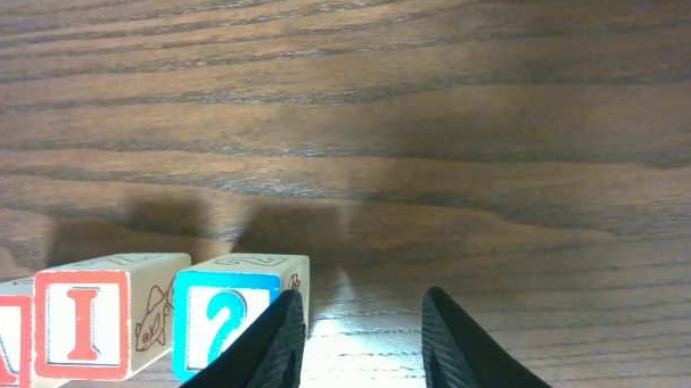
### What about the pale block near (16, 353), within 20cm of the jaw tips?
yes

